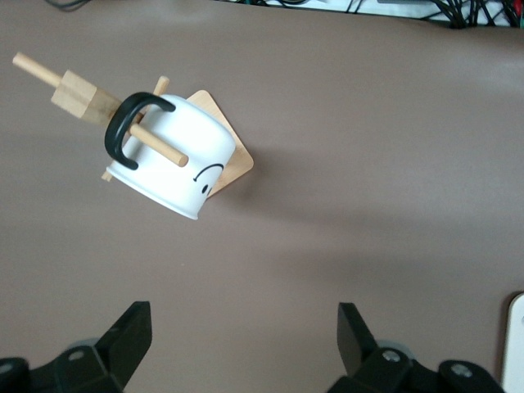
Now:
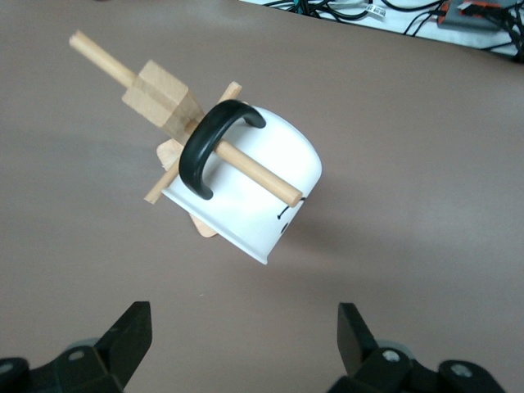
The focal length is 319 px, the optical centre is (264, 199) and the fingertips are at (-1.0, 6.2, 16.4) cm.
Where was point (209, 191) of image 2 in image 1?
[133, 163]
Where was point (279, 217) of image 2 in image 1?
[195, 180]
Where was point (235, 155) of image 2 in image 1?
[142, 134]
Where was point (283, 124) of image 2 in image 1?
[190, 106]
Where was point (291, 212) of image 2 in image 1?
[207, 176]
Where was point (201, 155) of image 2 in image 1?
[117, 136]
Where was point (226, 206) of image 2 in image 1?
[150, 174]
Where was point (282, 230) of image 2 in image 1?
[203, 190]
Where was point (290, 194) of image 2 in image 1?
[176, 157]
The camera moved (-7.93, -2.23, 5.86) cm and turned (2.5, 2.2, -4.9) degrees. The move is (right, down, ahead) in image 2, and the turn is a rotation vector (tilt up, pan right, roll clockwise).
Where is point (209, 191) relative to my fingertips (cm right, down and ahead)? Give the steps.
Same point in image 1: (133, 163)
Lens distortion: small
Without the rotation = (133, 163) rotated by (-2.5, -2.2, 4.9) degrees = (122, 165)
Shift in x = 122 - 209 = -87 px
Pixels from centre = 122 - 264 = -142 px
Depth = (focal length · move right - pixels from centre · move ahead) / shift = (319 · (-7.93) - (-142) · 5.86) / (-87) = (-2529.67 - (-832.12)) / (-87) = -1697.55 / (-87) = 19.5 cm
Right of the camera = (x - centre x) · depth / focal length = (209 - 264) · 19.5 / 319 = -3.4 cm
Down from the camera = (y - centre y) · depth / focal length = (191 - 199) · 19.5 / 319 = -0.5 cm
Offset = (right, down, depth) - fingertips = (-3.4, -0.5, 19.5) - (-1.0, 6.2, 16.4) = (-2.4, -6.7, 3.1) cm
Would the fingertips close on that exact spot? no
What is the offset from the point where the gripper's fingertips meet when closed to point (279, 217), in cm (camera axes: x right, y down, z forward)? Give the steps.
Same point in image 1: (195, 180)
Lens distortion: small
Without the rotation = (195, 180) rotated by (-2.5, -2.2, 4.9) degrees = (184, 187)
Shift in x = 184 - 279 = -95 px
Pixels from centre = 184 - 264 = -80 px
Depth = (focal length · move right - pixels from centre · move ahead) / shift = (319 · (-7.93) - (-80) · 5.86) / (-95) = (-2529.67 - (-468.8)) / (-95) = -2060.87 / (-95) = 21.7 cm
Right of the camera = (x - centre x) · depth / focal length = (279 - 264) · 21.7 / 319 = 1.0 cm
Down from the camera = (y - centre y) · depth / focal length = (217 - 199) · 21.7 / 319 = 1.2 cm
Offset = (right, down, depth) - fingertips = (1.0, 1.2, 21.7) - (-1.0, 6.2, 16.4) = (2.0, -5.0, 5.3) cm
Would the fingertips close on that exact spot? no
